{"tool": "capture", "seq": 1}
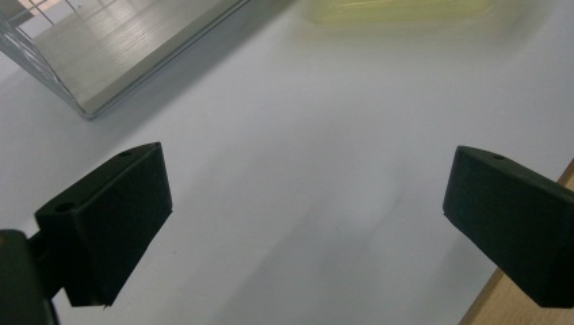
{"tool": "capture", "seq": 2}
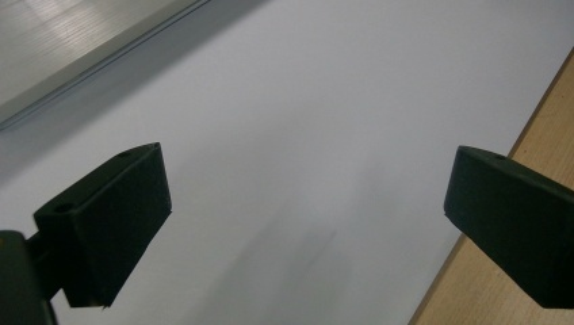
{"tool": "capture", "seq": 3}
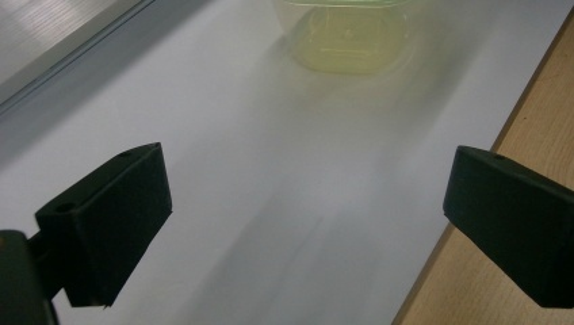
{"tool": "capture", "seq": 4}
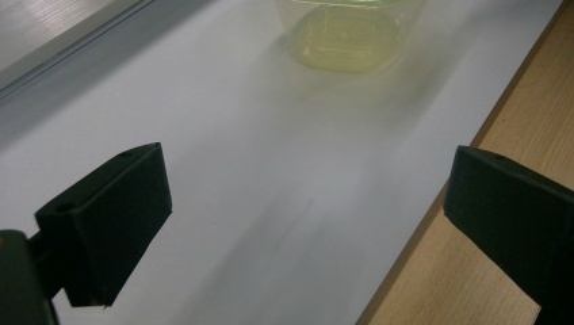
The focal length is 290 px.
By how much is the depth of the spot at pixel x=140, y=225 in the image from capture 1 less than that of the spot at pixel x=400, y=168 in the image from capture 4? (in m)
0.069
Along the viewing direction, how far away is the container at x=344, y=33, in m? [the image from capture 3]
0.187
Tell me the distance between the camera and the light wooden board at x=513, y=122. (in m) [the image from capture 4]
0.170
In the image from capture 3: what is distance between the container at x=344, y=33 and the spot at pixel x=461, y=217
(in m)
0.146
